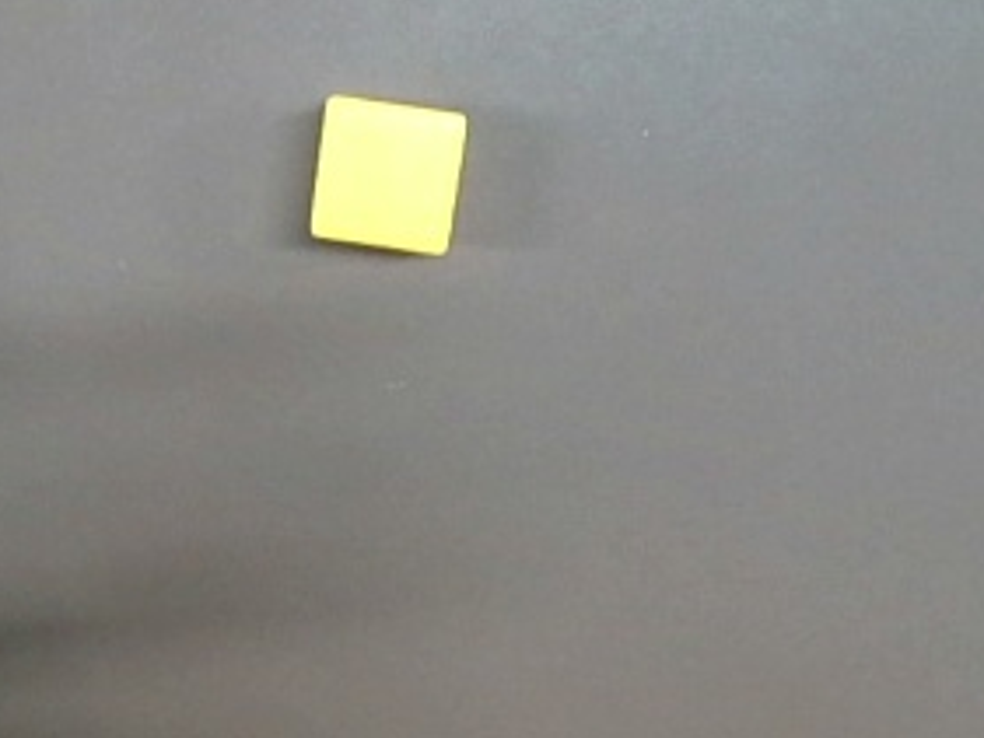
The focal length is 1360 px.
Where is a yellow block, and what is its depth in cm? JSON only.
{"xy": [386, 176], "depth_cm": 49.1}
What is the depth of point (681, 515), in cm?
55.6
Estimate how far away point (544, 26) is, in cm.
50.7
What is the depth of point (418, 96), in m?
0.515
